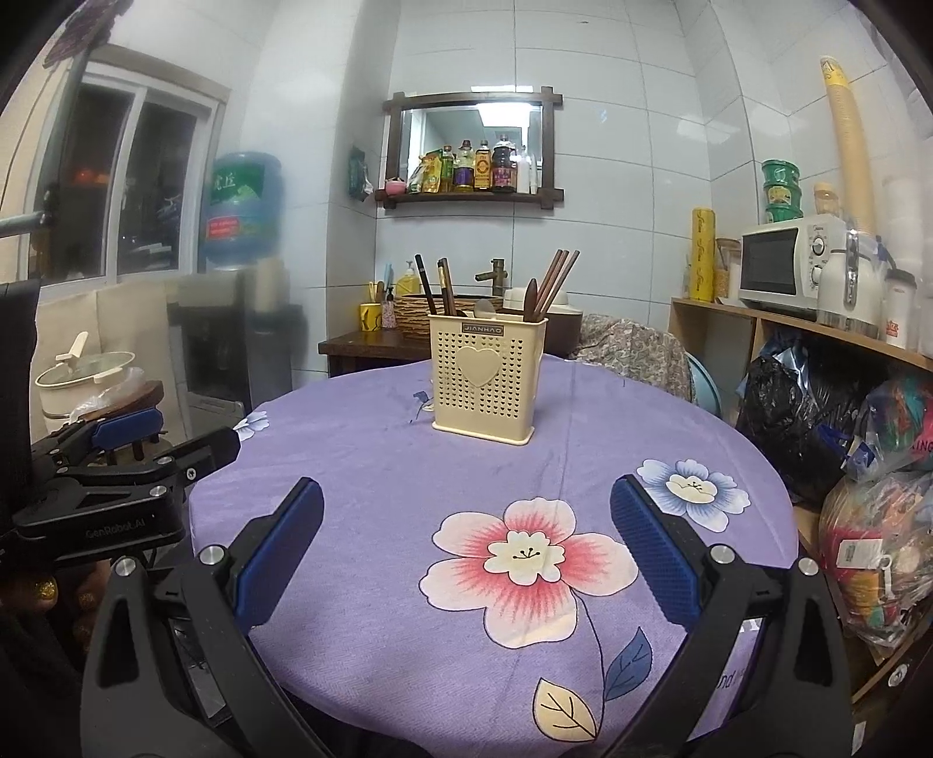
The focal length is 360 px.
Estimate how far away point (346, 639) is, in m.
0.17
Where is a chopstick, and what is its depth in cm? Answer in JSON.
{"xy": [539, 314], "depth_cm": 44.0}
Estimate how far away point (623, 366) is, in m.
0.94
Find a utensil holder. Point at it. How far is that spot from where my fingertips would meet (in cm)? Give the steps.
Where the fingertips would meet: at (469, 476), depth ≈ 12.9 cm
Utensil holder: at (484, 361), depth ≈ 43.1 cm
Ahead = object depth - fingertip depth = 43.1 - 12.9 = 30.2 cm
Right of the fingertips ≈ 2.0 cm
Down from the fingertips ≈ -5.6 cm
Total distance = √(ahead² + right² + down²) = √(30.2² + 2.0² + (-5.6)²) = 30.8 cm
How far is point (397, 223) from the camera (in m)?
1.42
